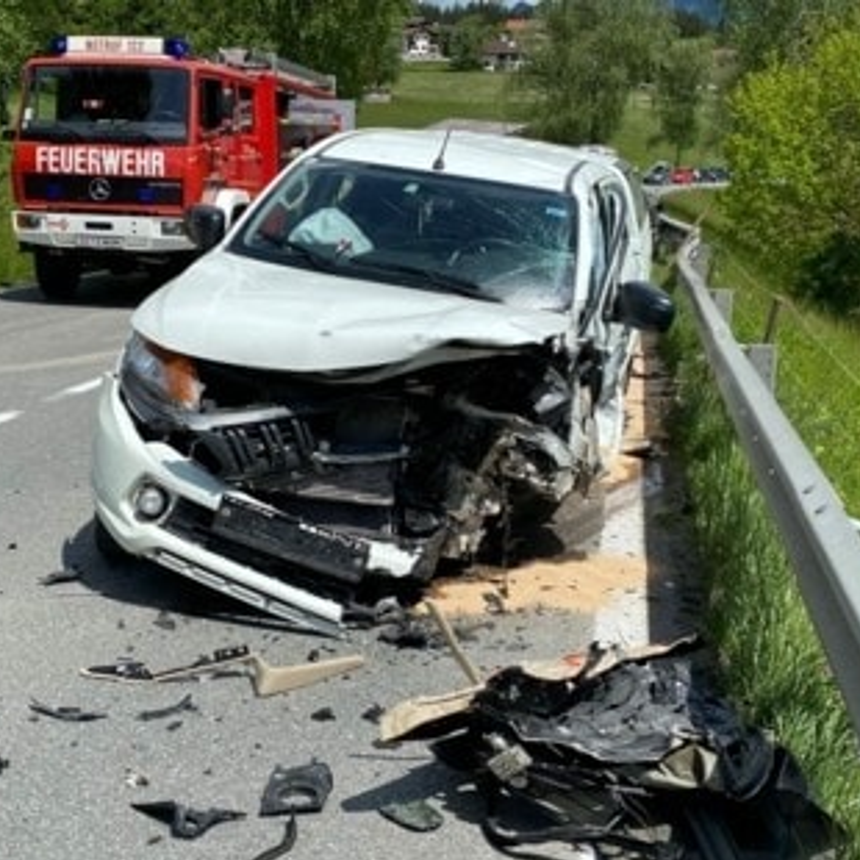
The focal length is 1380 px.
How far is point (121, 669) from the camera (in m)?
4.79
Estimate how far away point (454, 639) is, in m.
4.94
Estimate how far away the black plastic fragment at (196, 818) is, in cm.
374.7
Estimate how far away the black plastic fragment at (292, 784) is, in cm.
392.4
